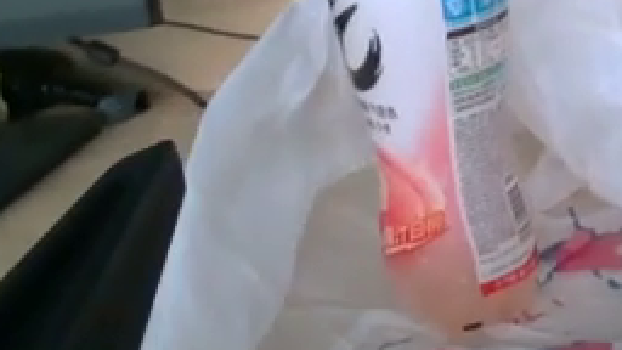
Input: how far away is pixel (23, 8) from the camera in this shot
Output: around 53 cm
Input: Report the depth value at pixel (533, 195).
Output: around 39 cm
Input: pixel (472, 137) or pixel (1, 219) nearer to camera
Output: pixel (472, 137)
